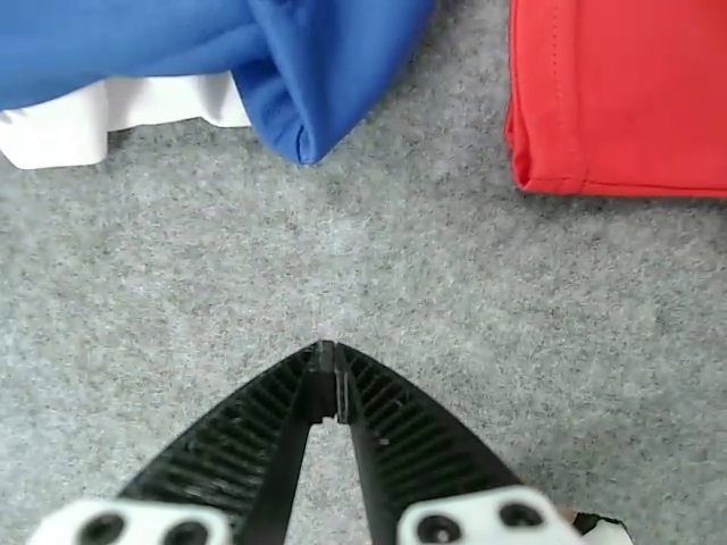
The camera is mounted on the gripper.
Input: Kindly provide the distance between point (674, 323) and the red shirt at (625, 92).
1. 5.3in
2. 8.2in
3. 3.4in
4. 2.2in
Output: 3.
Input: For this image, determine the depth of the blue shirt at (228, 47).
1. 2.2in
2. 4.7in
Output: 2.
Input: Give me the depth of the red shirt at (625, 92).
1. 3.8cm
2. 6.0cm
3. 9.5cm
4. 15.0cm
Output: 4.
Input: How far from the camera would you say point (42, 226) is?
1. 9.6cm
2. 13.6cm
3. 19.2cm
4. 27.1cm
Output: 3.
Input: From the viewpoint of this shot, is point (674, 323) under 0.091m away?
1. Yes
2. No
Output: 2.
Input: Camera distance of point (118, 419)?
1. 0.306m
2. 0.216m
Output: 2.
